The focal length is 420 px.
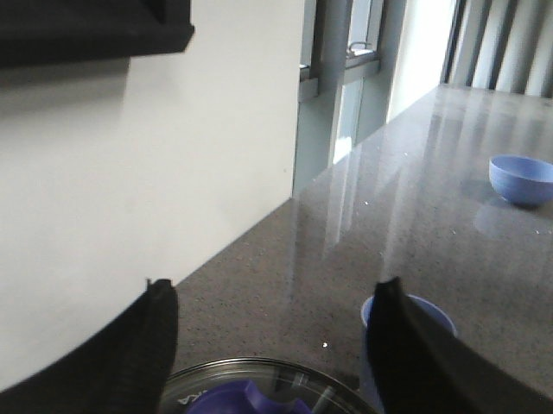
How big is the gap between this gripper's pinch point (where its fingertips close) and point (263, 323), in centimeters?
41.7

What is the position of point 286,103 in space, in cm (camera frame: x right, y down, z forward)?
(1.6, -14.4, 71.5)

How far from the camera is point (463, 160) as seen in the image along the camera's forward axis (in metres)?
1.117

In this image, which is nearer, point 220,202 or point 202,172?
point 202,172

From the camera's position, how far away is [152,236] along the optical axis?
50.1 cm

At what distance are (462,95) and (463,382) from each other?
2.171 meters

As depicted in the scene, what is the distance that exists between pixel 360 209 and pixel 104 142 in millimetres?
528

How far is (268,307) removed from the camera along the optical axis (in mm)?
540

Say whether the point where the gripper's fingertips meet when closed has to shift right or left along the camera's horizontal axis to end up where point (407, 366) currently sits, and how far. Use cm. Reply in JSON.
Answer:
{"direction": "right", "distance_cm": 2.3}

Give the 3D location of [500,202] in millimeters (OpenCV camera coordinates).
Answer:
(463, 26, 888)

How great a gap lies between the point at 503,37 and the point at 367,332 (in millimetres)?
2428

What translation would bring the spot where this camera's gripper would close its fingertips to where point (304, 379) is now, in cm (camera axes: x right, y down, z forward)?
(1.7, 8.4, 14.7)

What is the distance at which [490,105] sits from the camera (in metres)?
1.819

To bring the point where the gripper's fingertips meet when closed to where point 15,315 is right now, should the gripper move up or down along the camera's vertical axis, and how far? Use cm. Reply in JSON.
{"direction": "down", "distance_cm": 7.7}

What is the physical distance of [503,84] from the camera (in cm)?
217.2

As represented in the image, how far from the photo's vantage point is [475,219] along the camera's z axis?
807mm

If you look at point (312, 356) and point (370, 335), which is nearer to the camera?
point (370, 335)

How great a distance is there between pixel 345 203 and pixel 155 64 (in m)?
0.494

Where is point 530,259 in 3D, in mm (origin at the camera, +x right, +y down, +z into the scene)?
(408, 112, 692)

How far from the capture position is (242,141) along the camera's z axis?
0.622m

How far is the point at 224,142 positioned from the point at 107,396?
0.530m

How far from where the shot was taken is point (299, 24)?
0.679 metres

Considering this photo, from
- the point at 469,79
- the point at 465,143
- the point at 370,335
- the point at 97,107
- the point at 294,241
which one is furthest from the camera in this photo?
the point at 469,79

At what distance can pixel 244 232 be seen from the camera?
0.698 meters

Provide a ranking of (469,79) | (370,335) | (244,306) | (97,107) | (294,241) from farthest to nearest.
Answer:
(469,79), (294,241), (244,306), (97,107), (370,335)

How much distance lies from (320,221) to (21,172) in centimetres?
50.5

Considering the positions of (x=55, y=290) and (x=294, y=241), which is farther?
(x=294, y=241)
